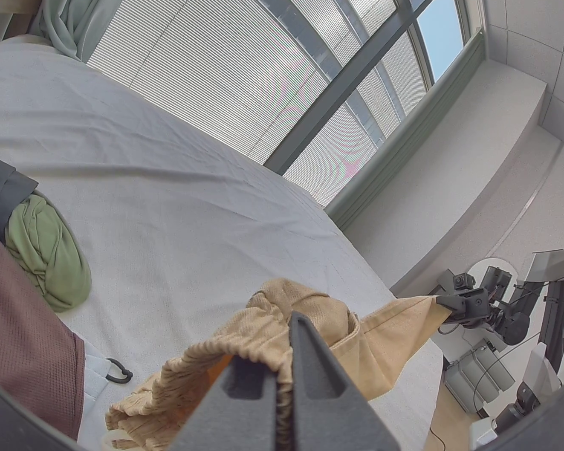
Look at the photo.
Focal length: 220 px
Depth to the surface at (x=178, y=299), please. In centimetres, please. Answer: 29.8 centimetres.
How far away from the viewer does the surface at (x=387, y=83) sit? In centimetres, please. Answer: 143.0 centimetres.
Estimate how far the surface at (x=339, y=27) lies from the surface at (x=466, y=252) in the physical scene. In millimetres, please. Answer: 2487 millimetres.
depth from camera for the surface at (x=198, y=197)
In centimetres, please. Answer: 53.2 centimetres.
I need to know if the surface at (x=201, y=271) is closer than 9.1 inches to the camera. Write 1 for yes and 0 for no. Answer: 0
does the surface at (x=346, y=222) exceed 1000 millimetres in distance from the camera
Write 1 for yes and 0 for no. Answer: 1
